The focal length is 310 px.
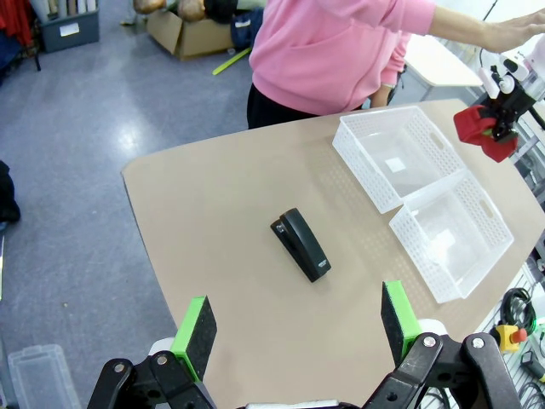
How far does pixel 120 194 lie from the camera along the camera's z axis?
56.52 inches

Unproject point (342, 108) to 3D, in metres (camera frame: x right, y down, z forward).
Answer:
(0.188, -0.278, 0.806)

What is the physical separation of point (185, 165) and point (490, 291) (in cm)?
71.8

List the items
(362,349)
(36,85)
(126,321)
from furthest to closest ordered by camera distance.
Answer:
(36,85) → (126,321) → (362,349)

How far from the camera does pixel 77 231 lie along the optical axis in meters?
1.27

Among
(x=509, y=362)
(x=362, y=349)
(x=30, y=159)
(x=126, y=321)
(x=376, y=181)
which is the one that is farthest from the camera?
(x=30, y=159)

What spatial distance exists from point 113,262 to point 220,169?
990 mm

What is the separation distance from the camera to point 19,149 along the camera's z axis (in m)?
1.39

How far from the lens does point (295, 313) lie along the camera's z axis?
456 mm

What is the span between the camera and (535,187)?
258.0cm

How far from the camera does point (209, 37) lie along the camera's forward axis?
6.596 feet

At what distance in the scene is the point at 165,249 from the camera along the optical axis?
0.45 m

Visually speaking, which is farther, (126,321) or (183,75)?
(183,75)

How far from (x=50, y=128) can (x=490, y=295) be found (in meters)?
2.23

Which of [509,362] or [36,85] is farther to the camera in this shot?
[36,85]

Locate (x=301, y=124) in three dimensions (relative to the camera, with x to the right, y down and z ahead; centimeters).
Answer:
(6.1, -18.9, 67.0)

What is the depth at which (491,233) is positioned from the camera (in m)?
0.63

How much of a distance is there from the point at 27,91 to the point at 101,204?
128.7cm

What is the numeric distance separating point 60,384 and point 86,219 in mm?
790

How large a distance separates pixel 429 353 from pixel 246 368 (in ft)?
1.22

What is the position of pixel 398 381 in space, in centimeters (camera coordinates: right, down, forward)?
(3.4, 4.7, 7.1)

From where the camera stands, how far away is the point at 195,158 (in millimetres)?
554

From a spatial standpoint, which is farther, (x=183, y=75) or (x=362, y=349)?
(x=183, y=75)
